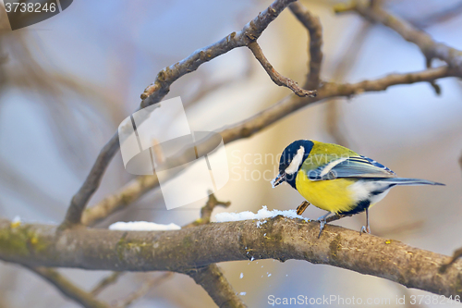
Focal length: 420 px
Checking: how far is the bird from my camera right now? [centimetres] Leave out the unit.
Answer: 29.9
checking depth order, the point at x=212, y=142 or the point at x=389, y=264 nearer the camera?
Answer: point at x=389, y=264
How far into the scene is the point at x=336, y=208, counting from the camera? [centimetres] Leave out the unit.
Answer: 29.5
Give an estimate of the distance between the bird at x=337, y=178 and the point at x=336, y=208. [centimetres] Leave out the unit.
Answer: 2.1
